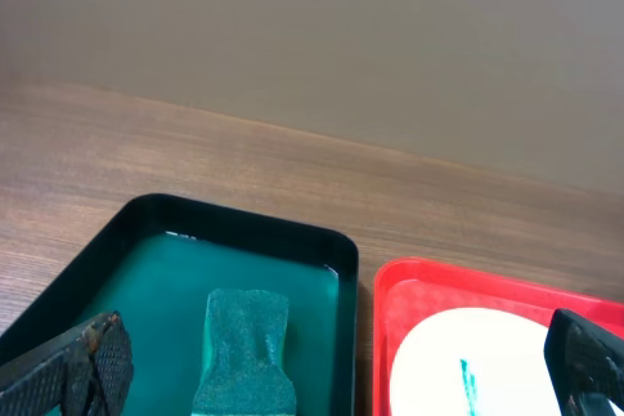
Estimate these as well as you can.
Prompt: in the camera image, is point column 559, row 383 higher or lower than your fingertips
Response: lower

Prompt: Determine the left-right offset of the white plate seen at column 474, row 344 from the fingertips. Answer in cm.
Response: right by 10.4cm

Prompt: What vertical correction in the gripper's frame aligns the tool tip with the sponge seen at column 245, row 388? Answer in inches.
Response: down by 5.0in

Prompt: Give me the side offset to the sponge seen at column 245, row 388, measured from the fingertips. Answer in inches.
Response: left by 2.0in

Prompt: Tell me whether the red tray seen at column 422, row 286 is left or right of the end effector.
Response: right

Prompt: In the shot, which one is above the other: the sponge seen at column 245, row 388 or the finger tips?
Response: the finger tips

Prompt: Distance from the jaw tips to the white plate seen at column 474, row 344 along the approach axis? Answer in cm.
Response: approximately 16.3cm

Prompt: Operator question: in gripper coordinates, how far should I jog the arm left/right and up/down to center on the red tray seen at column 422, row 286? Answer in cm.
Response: right by 7.5cm / down by 17.4cm

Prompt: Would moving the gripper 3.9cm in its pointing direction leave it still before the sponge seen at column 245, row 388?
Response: yes

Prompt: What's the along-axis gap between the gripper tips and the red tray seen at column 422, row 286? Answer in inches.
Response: approximately 8.9in

